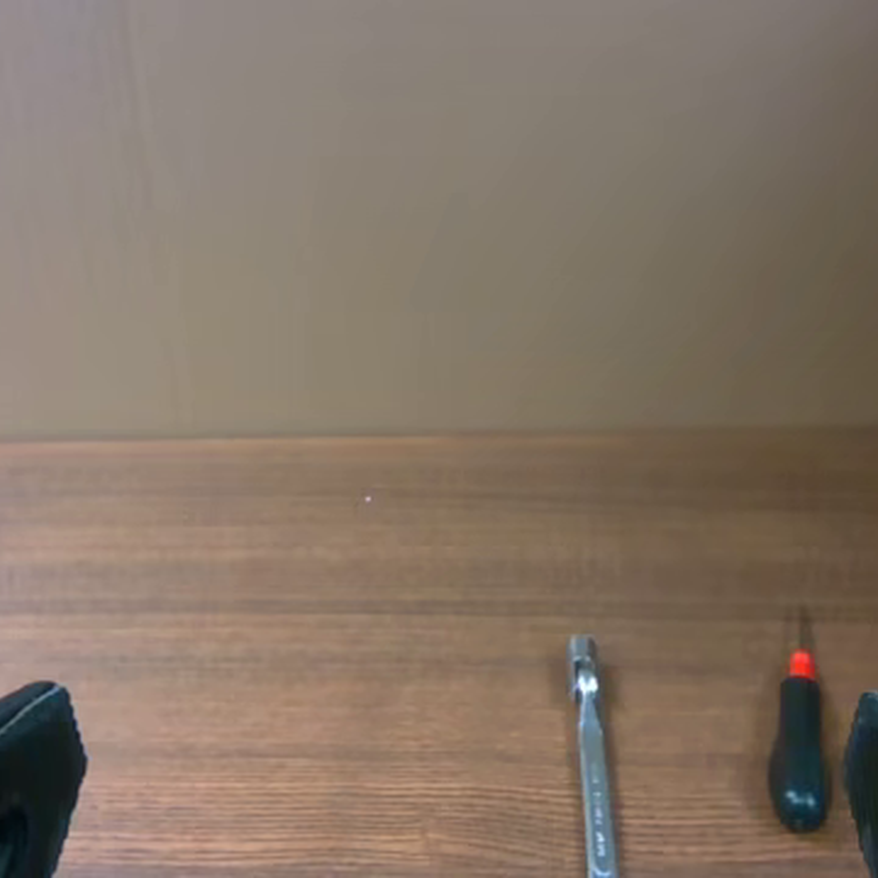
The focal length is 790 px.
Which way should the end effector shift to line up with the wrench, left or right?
right
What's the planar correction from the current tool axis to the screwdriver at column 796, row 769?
right: 12.9 cm / down: 17.3 cm
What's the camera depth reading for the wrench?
37.3 cm
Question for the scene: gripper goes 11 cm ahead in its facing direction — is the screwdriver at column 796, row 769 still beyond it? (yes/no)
yes
